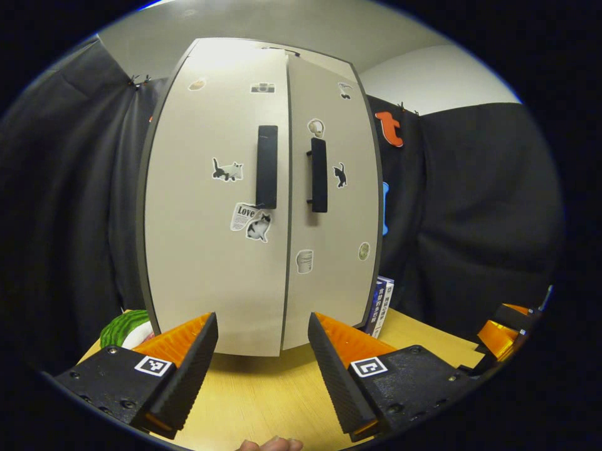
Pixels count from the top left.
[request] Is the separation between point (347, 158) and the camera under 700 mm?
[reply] Yep.
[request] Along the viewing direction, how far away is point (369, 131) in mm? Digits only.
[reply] 464
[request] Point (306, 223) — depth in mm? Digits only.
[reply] 360
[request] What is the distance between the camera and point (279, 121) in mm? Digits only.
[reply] 296
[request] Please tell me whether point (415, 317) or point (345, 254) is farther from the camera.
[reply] point (415, 317)
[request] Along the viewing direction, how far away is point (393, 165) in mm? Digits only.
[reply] 1041
